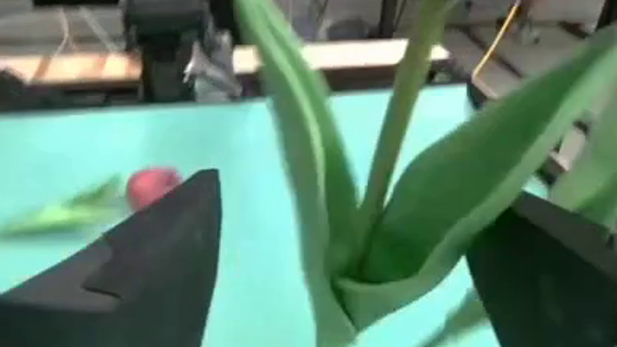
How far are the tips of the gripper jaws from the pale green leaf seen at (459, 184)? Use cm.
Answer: 2.5
